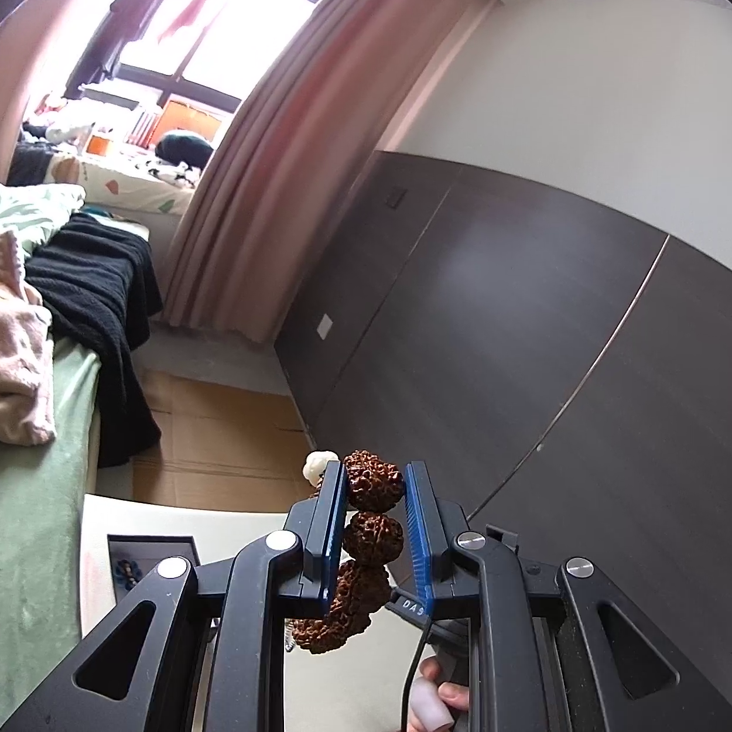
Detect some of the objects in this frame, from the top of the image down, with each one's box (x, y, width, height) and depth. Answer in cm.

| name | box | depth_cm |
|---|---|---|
| black blanket | [26, 213, 136, 254] | 67.6 |
| black open box | [107, 535, 93, 68] | 30.3 |

